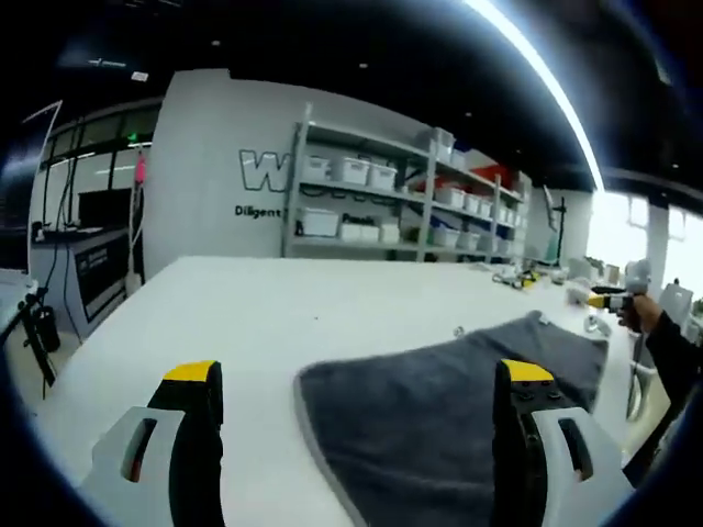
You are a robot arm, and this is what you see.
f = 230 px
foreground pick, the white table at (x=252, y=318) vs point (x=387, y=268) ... The white table at (x=252, y=318)
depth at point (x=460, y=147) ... 3.492 meters
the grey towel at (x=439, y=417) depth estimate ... 0.215 meters
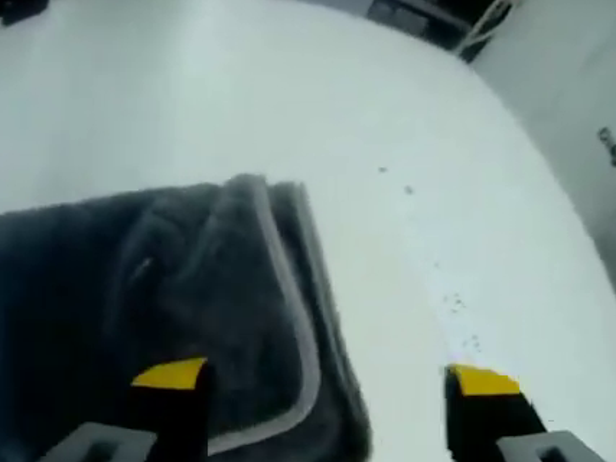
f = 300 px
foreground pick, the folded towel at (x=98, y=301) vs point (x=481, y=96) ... The folded towel at (x=98, y=301)
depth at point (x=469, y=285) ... 0.255 meters
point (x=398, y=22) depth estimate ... 1.731 meters
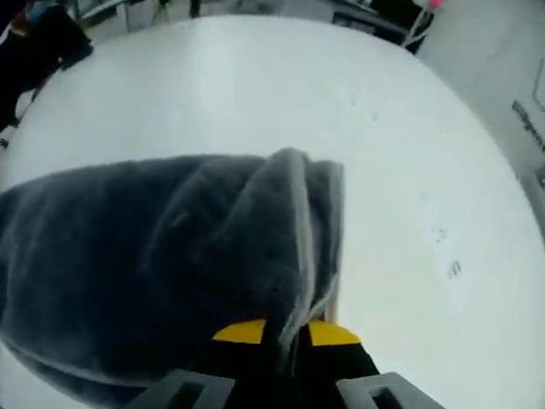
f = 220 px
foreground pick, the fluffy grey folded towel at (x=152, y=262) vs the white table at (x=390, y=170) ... The fluffy grey folded towel
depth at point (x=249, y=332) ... 0.081 meters
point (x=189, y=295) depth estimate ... 0.108 meters
